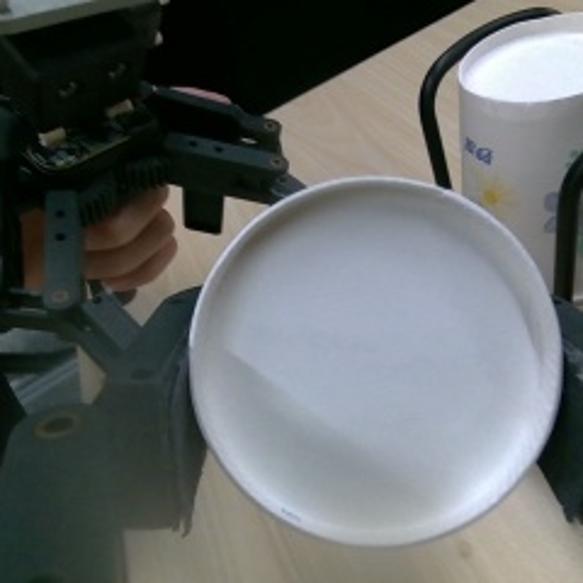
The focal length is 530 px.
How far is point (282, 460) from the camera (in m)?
0.077
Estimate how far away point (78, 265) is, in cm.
16.6
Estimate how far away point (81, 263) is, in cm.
16.8
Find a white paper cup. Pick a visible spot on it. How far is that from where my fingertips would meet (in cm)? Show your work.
Where the fingertips would meet: at (356, 321), depth ~ 11.2 cm
White paper cup: at (377, 346), depth ~ 7.7 cm
Ahead = object depth - fingertip depth = 7.7 - 11.2 = -3.5 cm
Right of the fingertips ~ 0.0 cm
Down from the fingertips ~ 0.2 cm
Straight-line distance = sqrt(ahead**2 + right**2 + down**2) = sqrt((-3.5)**2 + 0.0**2 + 0.2**2) = 3.5 cm
